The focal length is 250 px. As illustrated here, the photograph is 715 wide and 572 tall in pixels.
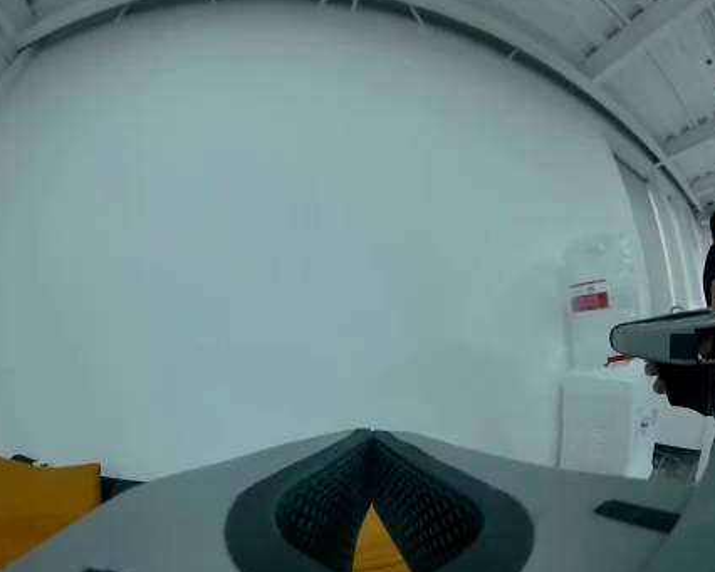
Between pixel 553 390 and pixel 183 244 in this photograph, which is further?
pixel 553 390

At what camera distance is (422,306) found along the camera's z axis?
732mm

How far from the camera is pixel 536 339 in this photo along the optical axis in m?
0.798

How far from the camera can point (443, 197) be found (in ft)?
2.711

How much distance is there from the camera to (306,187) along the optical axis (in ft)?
2.379

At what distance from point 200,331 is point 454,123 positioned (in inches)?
45.95

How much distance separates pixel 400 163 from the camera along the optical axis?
0.814 m

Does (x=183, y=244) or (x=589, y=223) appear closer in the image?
(x=183, y=244)

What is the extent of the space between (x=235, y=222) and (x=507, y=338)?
3.042 feet

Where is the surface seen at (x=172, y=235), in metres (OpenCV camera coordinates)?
(-0.512, -0.146, 0.615)

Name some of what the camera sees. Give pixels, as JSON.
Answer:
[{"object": "cushion", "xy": [32, 499]}]

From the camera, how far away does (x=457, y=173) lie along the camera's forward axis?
2.827ft

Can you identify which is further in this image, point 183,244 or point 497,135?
point 497,135

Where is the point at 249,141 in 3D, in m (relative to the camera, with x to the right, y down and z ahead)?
(-0.338, -0.455, 0.713)

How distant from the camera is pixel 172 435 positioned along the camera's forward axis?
0.516 m

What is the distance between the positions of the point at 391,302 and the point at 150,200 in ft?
2.536

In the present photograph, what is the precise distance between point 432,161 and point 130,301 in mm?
1042

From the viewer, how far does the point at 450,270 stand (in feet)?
2.546
